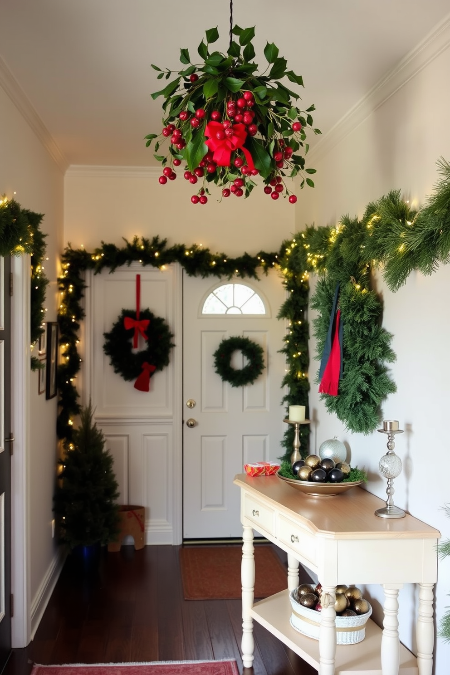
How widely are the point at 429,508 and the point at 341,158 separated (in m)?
2.15

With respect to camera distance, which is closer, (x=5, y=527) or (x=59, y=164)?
(x=5, y=527)

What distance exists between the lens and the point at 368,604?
2770mm

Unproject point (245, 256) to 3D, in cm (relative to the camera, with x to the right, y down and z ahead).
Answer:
(16, -64, 477)

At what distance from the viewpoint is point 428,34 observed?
2.54 m

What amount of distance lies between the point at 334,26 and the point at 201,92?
92 centimetres

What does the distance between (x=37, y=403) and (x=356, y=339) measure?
1957 millimetres

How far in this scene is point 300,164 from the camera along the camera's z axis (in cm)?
217

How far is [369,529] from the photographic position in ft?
7.82

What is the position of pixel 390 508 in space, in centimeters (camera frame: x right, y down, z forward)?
(71, 73, 258)

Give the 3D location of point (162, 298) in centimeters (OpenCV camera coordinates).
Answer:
(-50, -31, 483)

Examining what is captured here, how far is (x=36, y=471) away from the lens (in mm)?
3678

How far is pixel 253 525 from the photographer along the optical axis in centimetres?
303

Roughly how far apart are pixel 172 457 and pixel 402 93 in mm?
3150

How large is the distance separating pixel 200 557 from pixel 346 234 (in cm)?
266

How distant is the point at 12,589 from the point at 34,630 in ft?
1.25

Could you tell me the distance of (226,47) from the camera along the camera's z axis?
276 cm

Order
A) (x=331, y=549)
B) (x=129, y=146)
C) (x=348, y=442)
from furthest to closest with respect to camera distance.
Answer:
(x=129, y=146), (x=348, y=442), (x=331, y=549)

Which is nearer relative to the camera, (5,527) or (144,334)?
(5,527)

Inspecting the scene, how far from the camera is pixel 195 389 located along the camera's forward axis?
191 inches

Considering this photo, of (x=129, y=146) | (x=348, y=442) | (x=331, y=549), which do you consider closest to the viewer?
(x=331, y=549)

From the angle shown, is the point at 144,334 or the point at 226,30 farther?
the point at 144,334

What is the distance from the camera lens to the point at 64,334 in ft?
14.9
